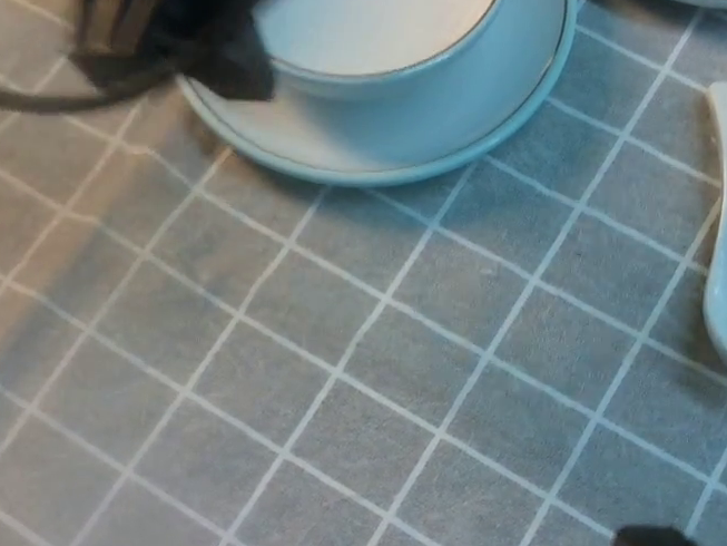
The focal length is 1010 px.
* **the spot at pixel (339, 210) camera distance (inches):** 17.3
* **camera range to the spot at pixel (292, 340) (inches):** 16.3
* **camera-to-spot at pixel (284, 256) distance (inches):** 16.9
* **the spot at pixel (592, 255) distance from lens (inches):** 16.8
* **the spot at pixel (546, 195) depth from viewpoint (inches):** 17.3
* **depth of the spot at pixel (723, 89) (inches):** 17.6
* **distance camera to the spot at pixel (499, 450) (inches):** 15.5
